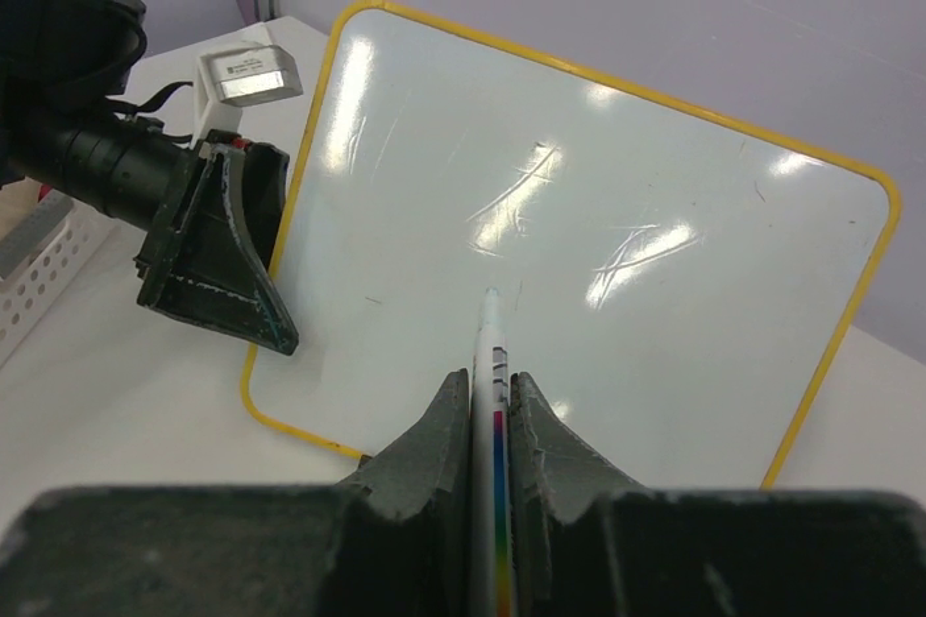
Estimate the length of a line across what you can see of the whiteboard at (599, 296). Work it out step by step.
Actual size: about 33.8 cm
Endpoints: (289, 200), (825, 367)
Size in the image = sqrt((825 - 289)^2 + (367 - 200)^2) = 561 px
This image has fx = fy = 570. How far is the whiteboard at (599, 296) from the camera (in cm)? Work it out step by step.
Distance from the camera = focal length * actual size / size in the image = 570 * 33.8 / 561 = 34.3 cm
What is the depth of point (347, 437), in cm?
38.4
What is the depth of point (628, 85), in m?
0.321
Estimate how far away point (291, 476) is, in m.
0.390
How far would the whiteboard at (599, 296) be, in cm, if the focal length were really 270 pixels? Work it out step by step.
Distance from the camera = focal length * actual size / size in the image = 270 * 33.8 / 561 = 16.3 cm
